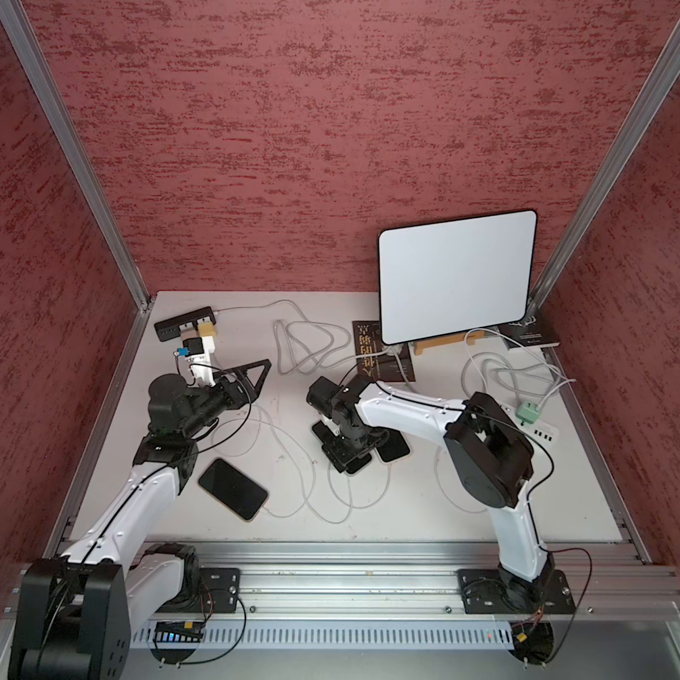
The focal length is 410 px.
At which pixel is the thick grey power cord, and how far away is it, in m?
(280, 360), 1.094 m
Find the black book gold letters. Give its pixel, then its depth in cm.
(392, 365), 106.9 cm
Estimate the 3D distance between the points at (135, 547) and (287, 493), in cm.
41.7
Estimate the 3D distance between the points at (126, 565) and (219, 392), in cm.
30.7
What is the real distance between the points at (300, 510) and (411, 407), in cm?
39.5
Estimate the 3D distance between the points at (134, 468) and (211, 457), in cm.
34.4
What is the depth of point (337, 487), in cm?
88.3
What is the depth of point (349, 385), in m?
0.721
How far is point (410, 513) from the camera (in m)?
0.846
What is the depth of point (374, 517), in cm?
85.4
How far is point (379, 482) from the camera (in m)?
0.885
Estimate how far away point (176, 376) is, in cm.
64.6
